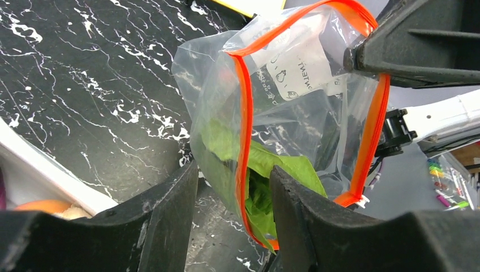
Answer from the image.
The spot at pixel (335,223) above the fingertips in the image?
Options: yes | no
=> no
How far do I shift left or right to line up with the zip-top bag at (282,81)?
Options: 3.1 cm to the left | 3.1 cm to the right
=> 3.1 cm to the right
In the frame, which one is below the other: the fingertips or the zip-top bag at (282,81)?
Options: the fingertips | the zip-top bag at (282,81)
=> the fingertips
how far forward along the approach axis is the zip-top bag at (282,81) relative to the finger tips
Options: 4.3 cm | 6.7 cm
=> 4.3 cm
